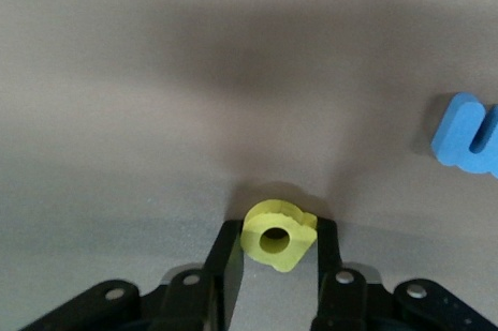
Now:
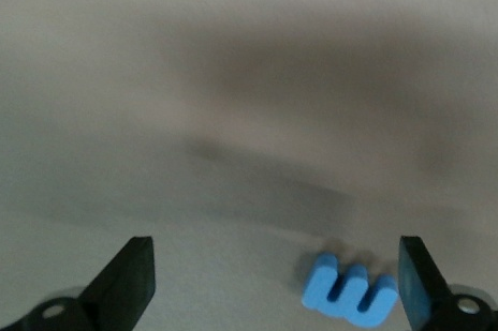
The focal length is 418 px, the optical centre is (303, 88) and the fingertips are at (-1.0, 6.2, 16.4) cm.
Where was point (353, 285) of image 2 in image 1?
out of view
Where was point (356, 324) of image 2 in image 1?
out of view
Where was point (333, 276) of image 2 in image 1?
[480, 115]
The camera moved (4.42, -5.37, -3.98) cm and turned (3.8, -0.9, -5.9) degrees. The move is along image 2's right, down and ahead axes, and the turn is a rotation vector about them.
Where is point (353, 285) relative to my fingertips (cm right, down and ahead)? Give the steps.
Match in image 1: out of view, so can't triangulate
Estimated depth ≈ 17.0 cm
Right of the camera = (x − centre x) × depth ÷ focal length = (353 − 303) × 17.0 ÷ 418 = 2.0 cm
Down from the camera = (y − centre y) × depth ÷ focal length = (285 − 88) × 17.0 ÷ 418 = 8.0 cm
From the fingertips = (right, down, depth) − fingertips = (2.0, 8.0, 17.0) − (-1.0, 6.2, 16.4) = (3.0, 1.8, 0.6) cm
Between the fingers? no
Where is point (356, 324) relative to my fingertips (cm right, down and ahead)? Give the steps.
Match in image 1: out of view, so can't triangulate
Estimated depth ≈ 17.7 cm
Right of the camera = (x − centre x) × depth ÷ focal length = (356 − 303) × 17.7 ÷ 418 = 2.2 cm
Down from the camera = (y − centre y) × depth ÷ focal length = (324 − 88) × 17.7 ÷ 418 = 10.0 cm
From the fingertips = (right, down, depth) − fingertips = (2.2, 10.0, 17.7) − (-1.0, 6.2, 16.4) = (3.2, 3.8, 1.3) cm
Between the fingers? no
